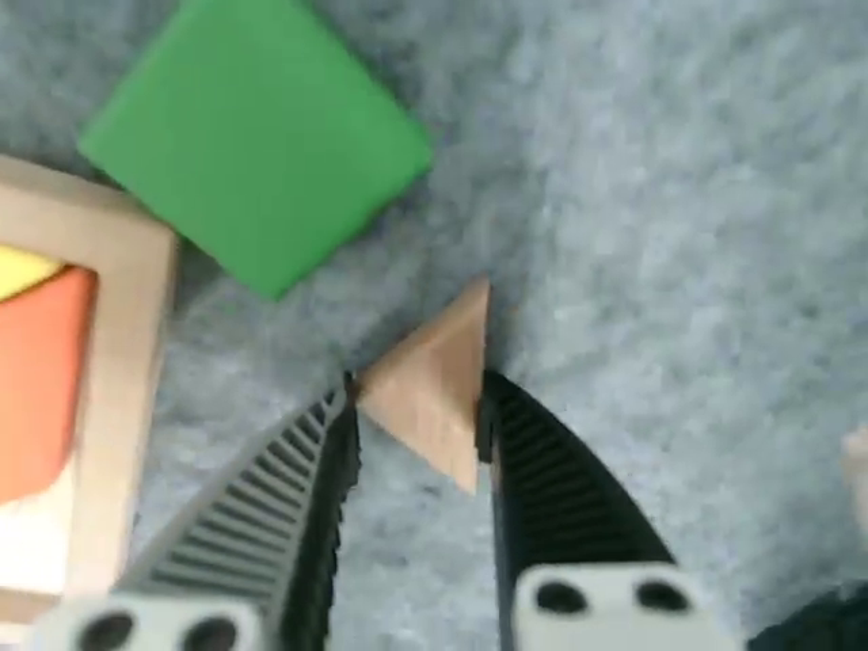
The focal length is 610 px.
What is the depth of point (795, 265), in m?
0.107
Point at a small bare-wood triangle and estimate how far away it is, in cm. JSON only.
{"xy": [431, 373], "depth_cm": 10.9}
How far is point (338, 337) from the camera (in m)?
0.113
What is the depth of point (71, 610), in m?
0.070
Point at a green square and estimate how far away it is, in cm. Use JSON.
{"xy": [259, 136], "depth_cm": 8.2}
